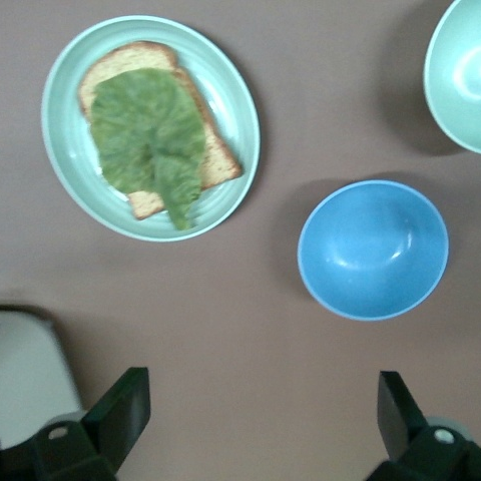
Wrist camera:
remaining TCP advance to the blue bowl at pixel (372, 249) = 23 centimeters
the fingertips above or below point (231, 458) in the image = above
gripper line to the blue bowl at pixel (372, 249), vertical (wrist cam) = 4 centimeters up
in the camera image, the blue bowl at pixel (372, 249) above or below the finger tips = above
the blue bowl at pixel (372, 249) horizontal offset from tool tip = 9 centimeters right
